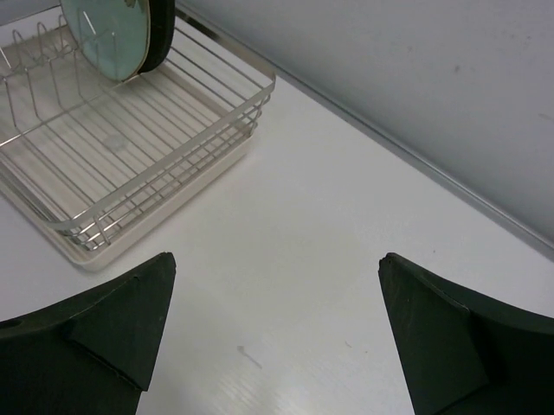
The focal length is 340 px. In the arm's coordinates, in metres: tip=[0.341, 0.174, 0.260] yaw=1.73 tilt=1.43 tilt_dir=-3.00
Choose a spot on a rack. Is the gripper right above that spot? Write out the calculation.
Rack: at (102, 156)
Spot straight below the gripper: (244, 363)
Error right in the image: about -0.211 m
Error up in the image: about 0.260 m
Image right, in the arm's axes = (cos(yaw), sin(yaw)) = (cos(1.73), sin(1.73)) = (-0.159, 0.987)
Image up, in the arm's axes = (-sin(yaw), cos(yaw)) = (-0.987, -0.159)
Move = error right * image right + error up * image up = -0.211 * (-0.159, 0.987) + 0.260 * (-0.987, -0.159) = (-0.223, -0.250) m
Goal = tip + move = (0.341, 0.174) + (-0.223, -0.250) = (0.118, -0.076) m
Distance to move = sqrt((-0.223)^2 + (-0.250)^2) = 0.335 m
Lined up (within 0.02 m)? 0.335 >= 0.02, so no
